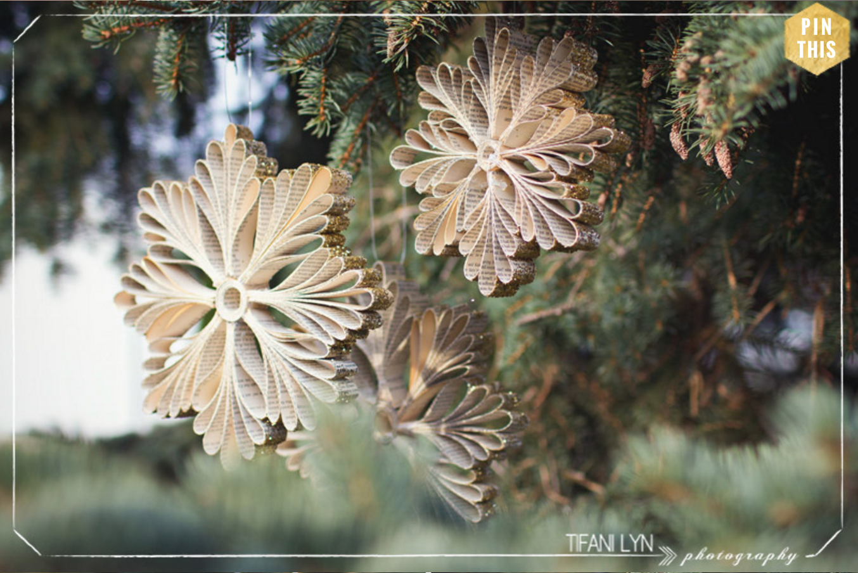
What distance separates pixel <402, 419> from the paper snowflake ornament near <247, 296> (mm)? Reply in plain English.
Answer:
Straight-line distance, pixel <402, 419> to the paper snowflake ornament near <247, 296>: 89 mm.
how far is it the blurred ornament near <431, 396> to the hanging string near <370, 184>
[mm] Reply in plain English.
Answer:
From the blurred ornament near <431, 396> to the hanging string near <370, 184> it is 96 mm.
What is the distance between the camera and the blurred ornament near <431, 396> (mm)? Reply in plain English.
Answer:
Looking through the camera, the blurred ornament near <431, 396> is about 479 mm away.
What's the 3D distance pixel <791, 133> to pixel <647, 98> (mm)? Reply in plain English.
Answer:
The Euclidean distance from pixel <791, 133> to pixel <647, 98> measures 92 mm.
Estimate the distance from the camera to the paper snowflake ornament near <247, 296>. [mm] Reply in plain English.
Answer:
The camera sees the paper snowflake ornament near <247, 296> at a depth of 438 mm.
